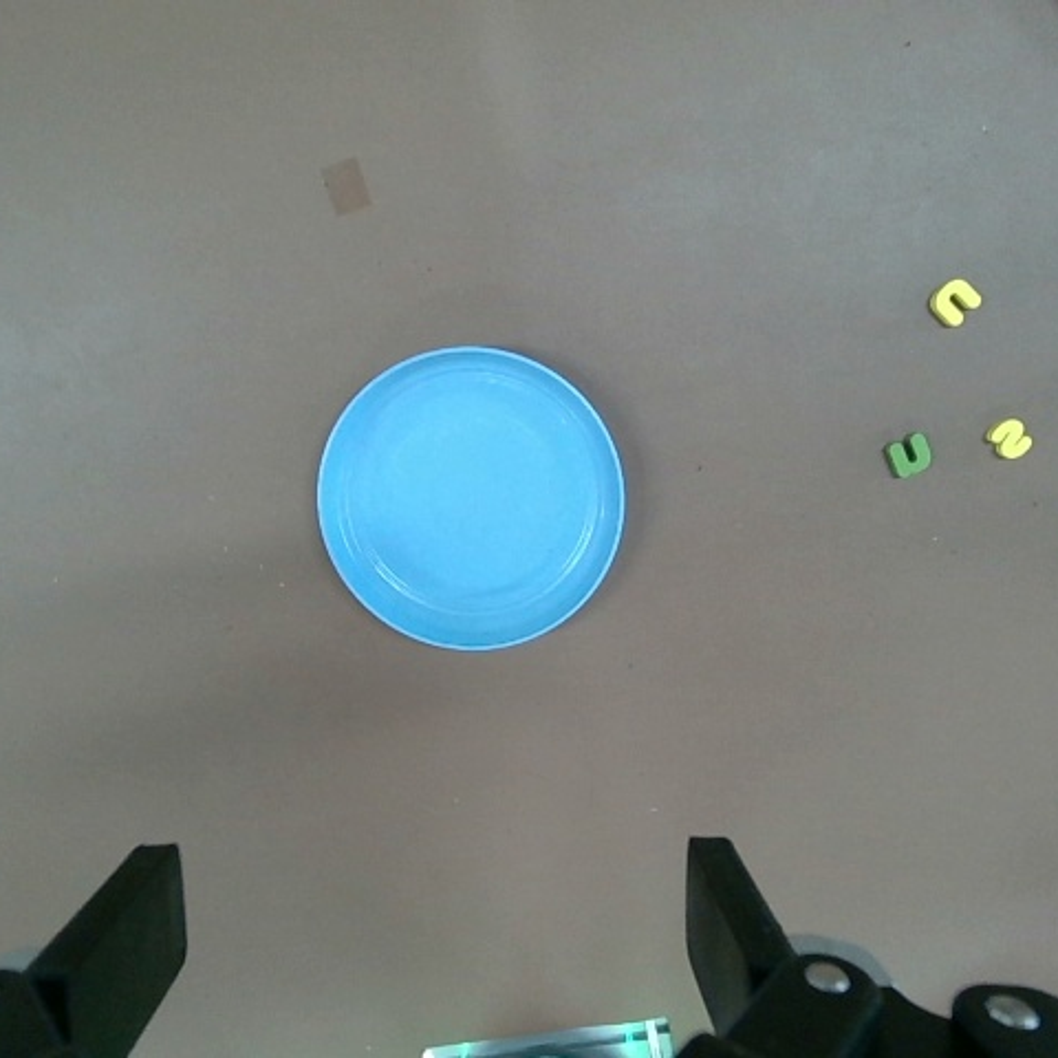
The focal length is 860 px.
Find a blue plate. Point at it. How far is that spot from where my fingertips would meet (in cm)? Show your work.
Where the fingertips would meet: at (440, 861), depth ≈ 16.4 cm
Blue plate: at (470, 497), depth ≈ 56.7 cm
Forward = object depth - fingertip depth = 56.7 - 16.4 = 40.3 cm
Right of the fingertips ≈ -0.5 cm
Down from the fingertips ≈ -9.0 cm
Distance = sqrt(forward^2 + right^2 + down^2) = sqrt(40.3^2 + (-0.5)^2 + (-9.0)^2) = 41.3 cm
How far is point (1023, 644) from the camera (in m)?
0.577
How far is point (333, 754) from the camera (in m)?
0.623
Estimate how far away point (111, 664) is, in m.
0.615
